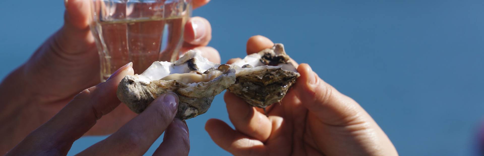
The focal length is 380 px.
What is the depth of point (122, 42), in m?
0.38
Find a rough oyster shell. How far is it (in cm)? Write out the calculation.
Pixel: (185, 91)
Endpoints: (116, 93), (235, 78)
Apparent size = sqrt((235 - 116)^2 + (93 - 78)^2) = 120 px
Actual size ≈ 8.3 cm
Distance = focal length * actual size / apparent size = 380 * 8.3 / 120 = 26.3 cm
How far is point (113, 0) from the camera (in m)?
0.38
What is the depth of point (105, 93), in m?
0.25
